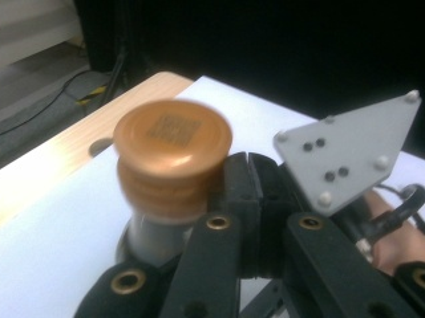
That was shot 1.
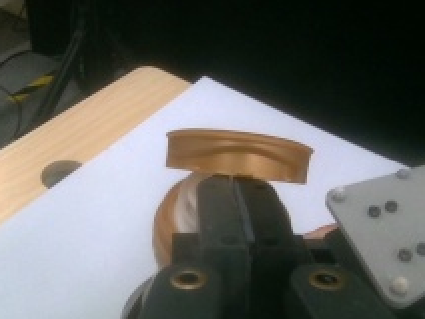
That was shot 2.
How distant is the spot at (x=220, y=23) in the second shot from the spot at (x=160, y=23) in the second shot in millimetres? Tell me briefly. About 230 millimeters.
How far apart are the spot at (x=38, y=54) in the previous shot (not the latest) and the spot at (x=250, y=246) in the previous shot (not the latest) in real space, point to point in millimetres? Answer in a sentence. It comes to 2283 millimeters.
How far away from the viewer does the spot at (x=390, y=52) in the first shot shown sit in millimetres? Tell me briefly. Roughly 729 millimeters.
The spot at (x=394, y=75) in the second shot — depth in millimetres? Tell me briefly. Close to 883 millimeters.
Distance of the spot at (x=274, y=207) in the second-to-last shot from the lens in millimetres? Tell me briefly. Around 78 millimeters.
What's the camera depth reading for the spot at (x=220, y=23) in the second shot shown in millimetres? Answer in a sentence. It's roughly 1092 millimeters from the lens.
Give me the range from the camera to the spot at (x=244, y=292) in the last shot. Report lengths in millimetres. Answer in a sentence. I'd estimate 77 millimeters.
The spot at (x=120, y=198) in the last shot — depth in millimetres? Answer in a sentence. That's 430 millimeters.
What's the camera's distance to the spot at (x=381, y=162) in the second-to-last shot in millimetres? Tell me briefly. Roughly 123 millimeters.
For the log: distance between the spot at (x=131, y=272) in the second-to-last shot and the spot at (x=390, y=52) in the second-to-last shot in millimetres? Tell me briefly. Close to 876 millimeters.
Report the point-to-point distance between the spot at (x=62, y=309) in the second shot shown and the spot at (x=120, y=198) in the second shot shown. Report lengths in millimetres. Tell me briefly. About 129 millimeters, straight-line.
